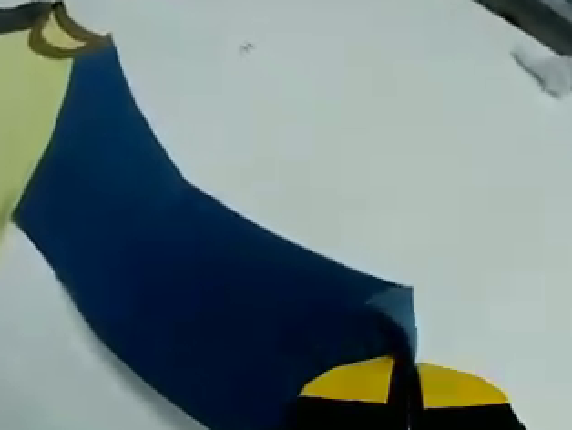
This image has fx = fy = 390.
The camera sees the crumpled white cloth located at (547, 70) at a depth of 526 mm.
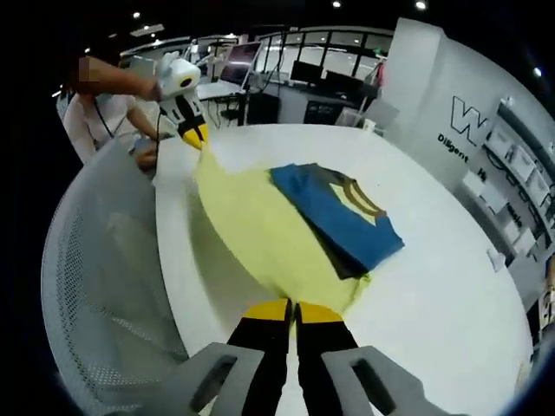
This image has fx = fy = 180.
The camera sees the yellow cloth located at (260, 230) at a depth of 319 mm.
